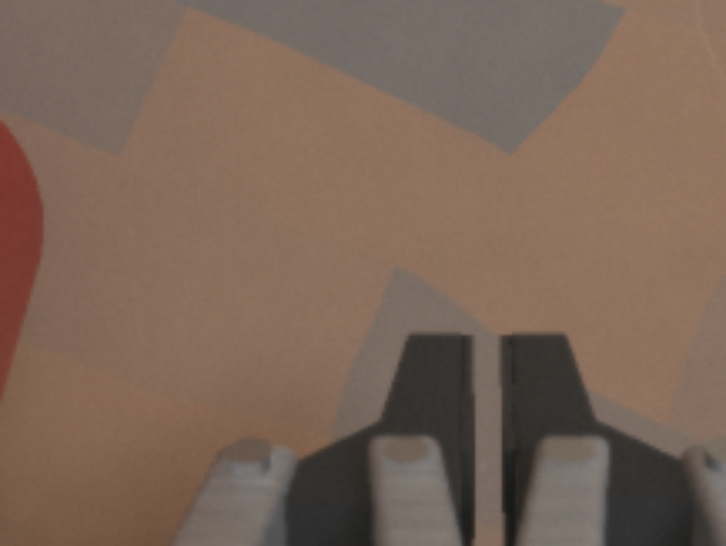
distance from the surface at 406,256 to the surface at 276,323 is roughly 1.1 in
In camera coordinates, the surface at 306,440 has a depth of 9.7 in.
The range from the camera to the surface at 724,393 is 9.8 in.
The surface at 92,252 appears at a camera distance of 9.3 in.
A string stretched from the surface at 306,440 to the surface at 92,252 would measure 2.1 in.
